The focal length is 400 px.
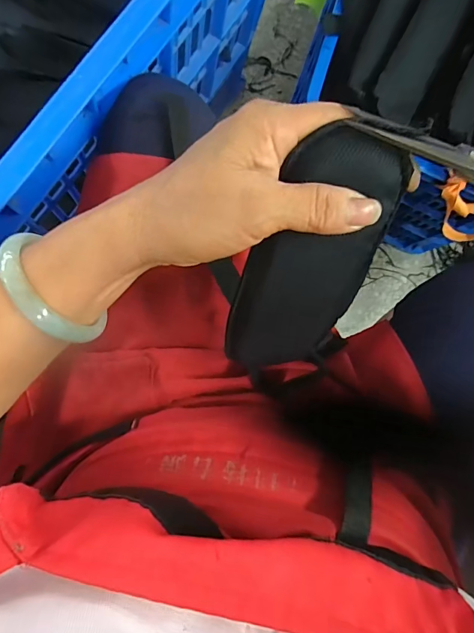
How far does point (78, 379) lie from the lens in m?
0.351

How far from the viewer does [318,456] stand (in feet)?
0.954

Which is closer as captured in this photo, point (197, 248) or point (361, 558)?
point (197, 248)

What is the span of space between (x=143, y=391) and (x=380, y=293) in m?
0.674

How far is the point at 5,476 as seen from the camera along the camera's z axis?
14.68 inches

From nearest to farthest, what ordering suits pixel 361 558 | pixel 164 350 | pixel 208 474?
pixel 361 558 → pixel 208 474 → pixel 164 350

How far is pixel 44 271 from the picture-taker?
194mm

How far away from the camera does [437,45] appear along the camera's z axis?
518 mm

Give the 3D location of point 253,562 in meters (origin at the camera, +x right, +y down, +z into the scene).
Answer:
(0.007, 0.111, 0.180)

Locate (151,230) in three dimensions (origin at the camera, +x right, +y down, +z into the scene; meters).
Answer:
(-0.039, -0.039, 0.181)

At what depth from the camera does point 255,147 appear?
0.175m

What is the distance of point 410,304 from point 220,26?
0.462 m

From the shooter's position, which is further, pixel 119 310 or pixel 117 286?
pixel 119 310

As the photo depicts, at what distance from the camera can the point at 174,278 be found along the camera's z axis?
0.351 meters

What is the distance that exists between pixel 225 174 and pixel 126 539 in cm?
16.9

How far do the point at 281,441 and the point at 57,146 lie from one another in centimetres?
32.9

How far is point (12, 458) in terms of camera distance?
0.384 m

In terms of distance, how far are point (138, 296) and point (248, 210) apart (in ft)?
0.666

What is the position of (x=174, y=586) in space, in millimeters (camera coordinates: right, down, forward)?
(-27, 115, 170)

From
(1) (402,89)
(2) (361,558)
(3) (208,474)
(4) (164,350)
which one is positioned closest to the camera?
(2) (361,558)

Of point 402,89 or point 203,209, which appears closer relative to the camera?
point 203,209

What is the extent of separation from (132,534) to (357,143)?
20.5 cm

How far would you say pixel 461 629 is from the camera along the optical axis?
0.195m
